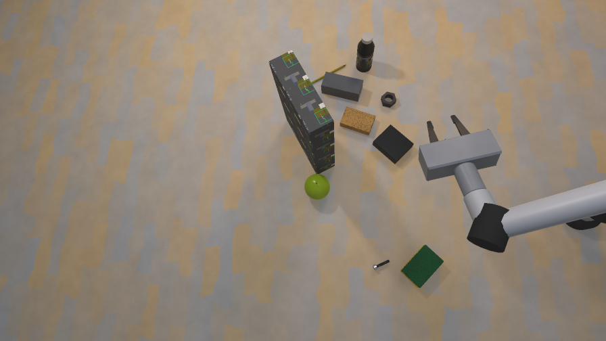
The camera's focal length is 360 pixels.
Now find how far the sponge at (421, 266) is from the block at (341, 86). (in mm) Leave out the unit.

539

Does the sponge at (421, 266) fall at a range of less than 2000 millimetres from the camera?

Yes.

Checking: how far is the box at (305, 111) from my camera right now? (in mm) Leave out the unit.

744

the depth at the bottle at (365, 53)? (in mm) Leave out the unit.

1008

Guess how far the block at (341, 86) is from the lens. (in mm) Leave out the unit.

1041

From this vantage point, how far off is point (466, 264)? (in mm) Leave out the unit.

911

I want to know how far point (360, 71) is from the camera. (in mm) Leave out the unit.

1099

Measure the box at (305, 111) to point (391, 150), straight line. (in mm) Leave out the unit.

351

